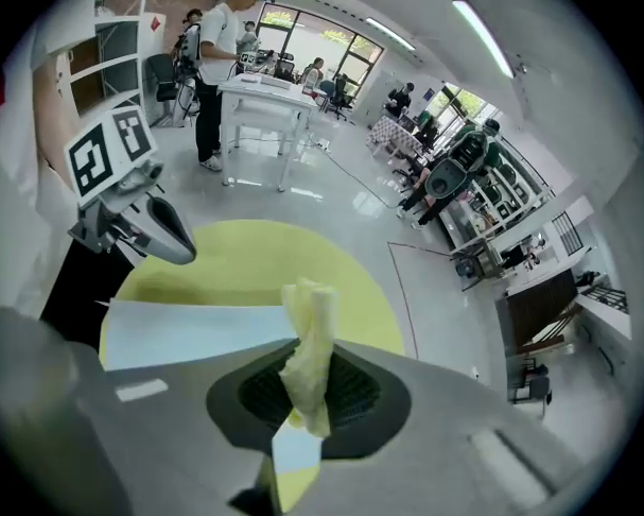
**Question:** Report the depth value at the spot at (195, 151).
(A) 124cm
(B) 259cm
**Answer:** A

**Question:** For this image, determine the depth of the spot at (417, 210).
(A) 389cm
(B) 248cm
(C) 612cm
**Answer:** B

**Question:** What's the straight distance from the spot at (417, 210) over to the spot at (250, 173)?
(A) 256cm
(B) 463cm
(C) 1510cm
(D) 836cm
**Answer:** A

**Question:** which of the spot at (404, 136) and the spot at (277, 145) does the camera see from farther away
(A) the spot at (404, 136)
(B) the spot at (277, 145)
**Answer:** A

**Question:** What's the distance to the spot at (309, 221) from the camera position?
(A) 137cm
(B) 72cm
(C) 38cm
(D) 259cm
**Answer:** A

